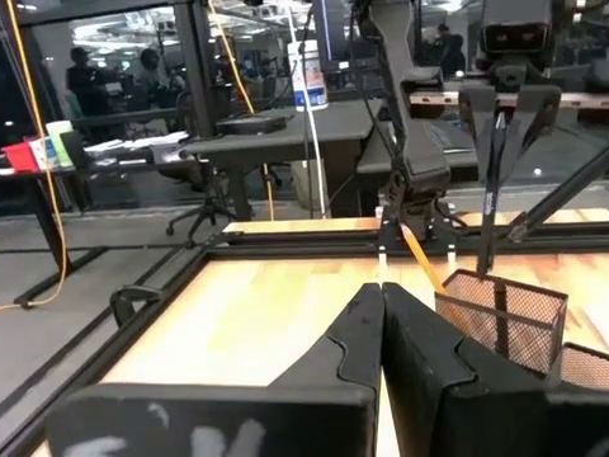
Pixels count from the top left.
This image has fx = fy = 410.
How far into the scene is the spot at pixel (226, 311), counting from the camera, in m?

approximately 0.586 meters

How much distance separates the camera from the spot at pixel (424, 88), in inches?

approximately 14.3 inches

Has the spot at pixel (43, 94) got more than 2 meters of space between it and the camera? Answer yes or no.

yes

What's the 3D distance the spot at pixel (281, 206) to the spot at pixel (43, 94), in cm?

approximately 232.5 centimeters

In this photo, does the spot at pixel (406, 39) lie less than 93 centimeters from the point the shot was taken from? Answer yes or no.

yes

